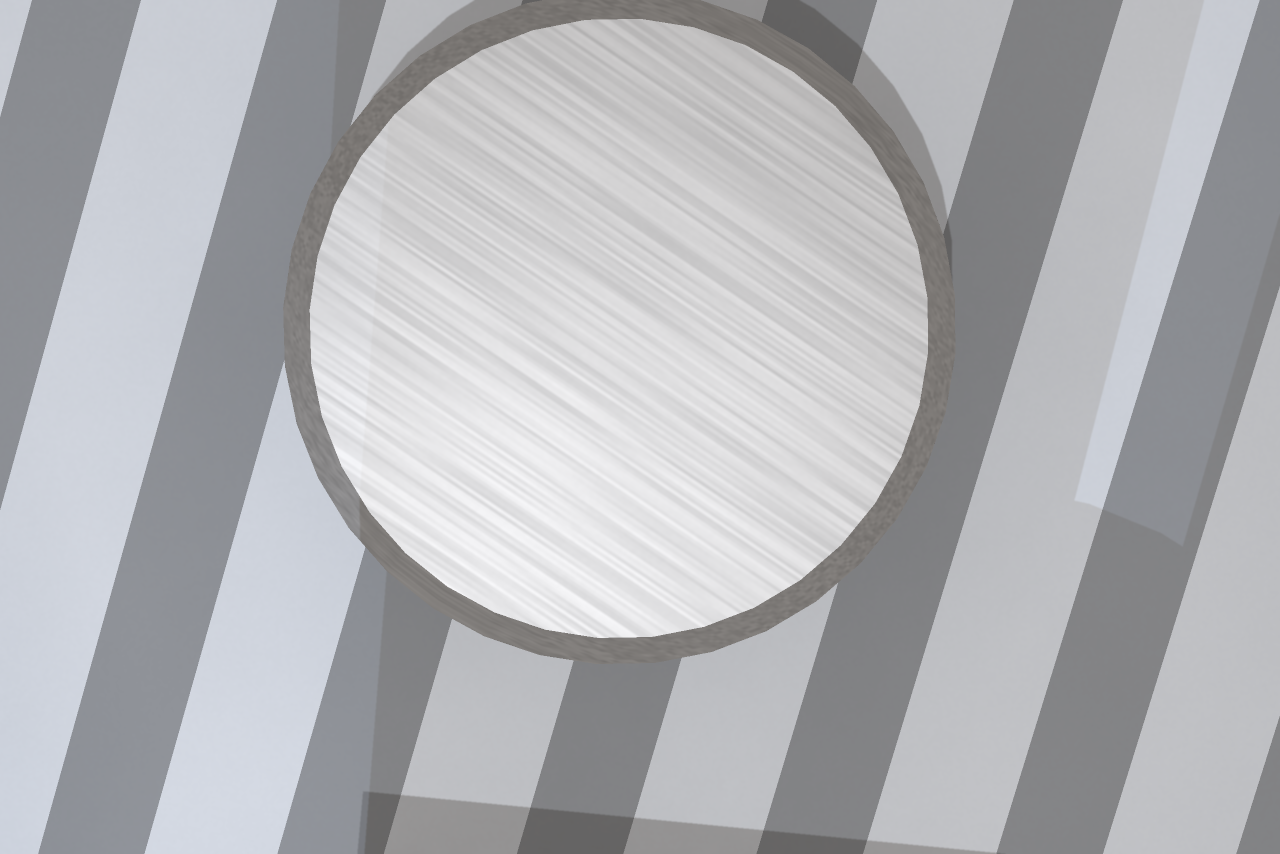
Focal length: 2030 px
1. How far is point 651,100 from the can at 619,328 in cm? Reply in plain English.
Straight line: 2.8 cm.
2. Estimate how far from the lens the can at 619,328 is. (in cm) Reply in plain English.
Looks like 25.1 cm.
3. Point 186,802 is how far from point 484,569 in cm? Reply in plain English.
Best guess: 6.9 cm.
4. Estimate the distance between the camera and point 186,802. (in cm) Reply in plain English.
Its depth is about 29.1 cm.
5. Are the camera and point 651,100 less than 40 cm apart?
yes
6. Which sits closer to the camera, point 194,729 or point 499,353, in this frame? Reply in plain English.
point 499,353
7. What distance is point 358,550 from the camera at in cm? Reply in plain English.
Roughly 28.8 cm.
